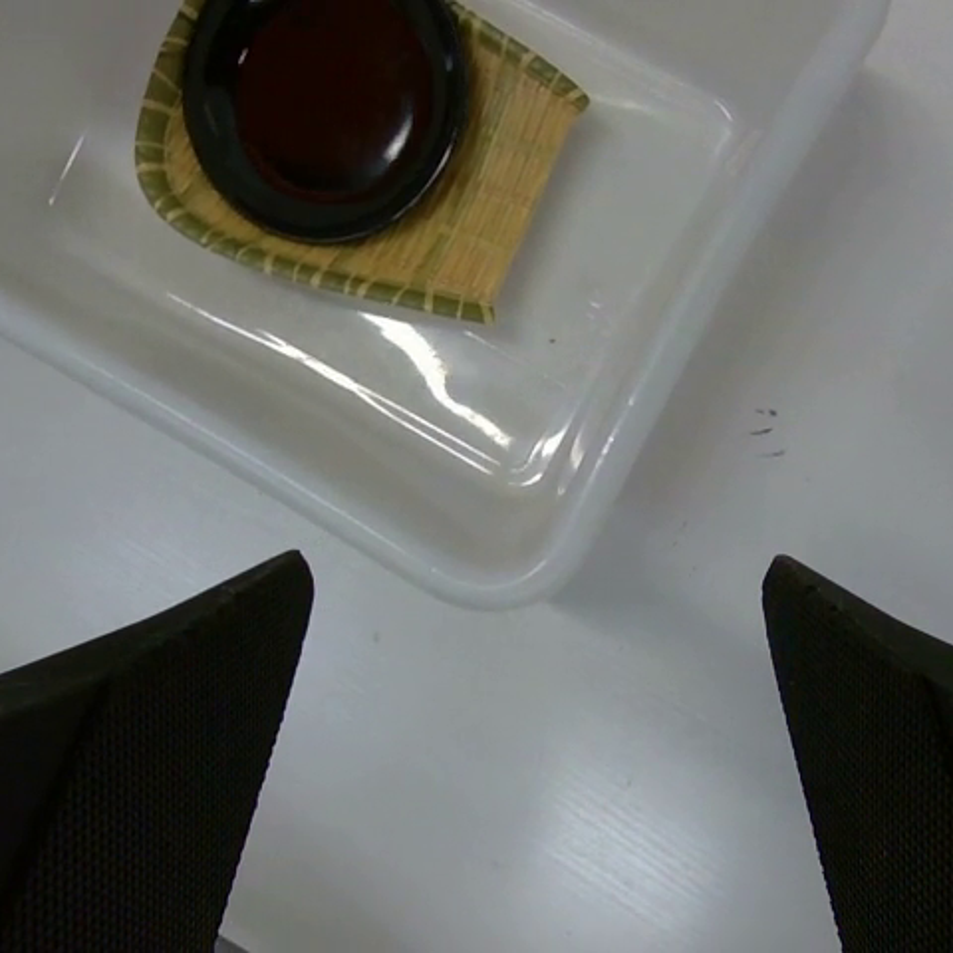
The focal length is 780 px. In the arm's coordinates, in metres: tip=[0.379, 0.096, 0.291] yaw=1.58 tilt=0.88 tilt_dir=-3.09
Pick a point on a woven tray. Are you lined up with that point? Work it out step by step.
Woven tray: pixel (439, 263)
Spot straight below the gripper: (571, 526)
Gap right in the picture: about -0.072 m
Gap up in the picture: about 0.126 m
Picture right, in the arm's axes = (cos(yaw), sin(yaw)) = (cos(1.58), sin(1.58)) = (-0.009, 1.000)
Picture up, in the arm's axes = (-sin(yaw), cos(yaw)) = (-1.000, -0.009)
Move = gap right * picture right + gap up * picture up = -0.072 * (-0.009, 1.000) + 0.126 * (-1.000, -0.009) = (-0.125, -0.073) m
New position = tip + move = (0.379, 0.096) + (-0.125, -0.073) = (0.254, 0.023) m
Length of the move = sqrt((-0.125)^2 + (-0.073)^2) = 0.145 m
Lined up (within 0.02 m)? 0.145 >= 0.02, so no
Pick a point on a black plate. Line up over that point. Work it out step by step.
Black plate: pixel (324, 120)
Spot straight below the gripper: (571, 526)
Gap right in the picture: about -0.130 m
Gap up in the picture: about 0.197 m
Picture right, in the arm's axes = (cos(yaw), sin(yaw)) = (cos(1.58), sin(1.58)) = (-0.009, 1.000)
Picture up, in the arm's axes = (-sin(yaw), cos(yaw)) = (-1.000, -0.009)
Move = gap right * picture right + gap up * picture up = -0.130 * (-0.009, 1.000) + 0.197 * (-1.000, -0.009) = (-0.196, -0.132) m
New position = tip + move = (0.379, 0.096) + (-0.196, -0.132) = (0.183, -0.036) m
Length of the move = sqrt((-0.196)^2 + (-0.132)^2) = 0.236 m
Lined up already (within 0.02 m)? 0.236 >= 0.02, so no
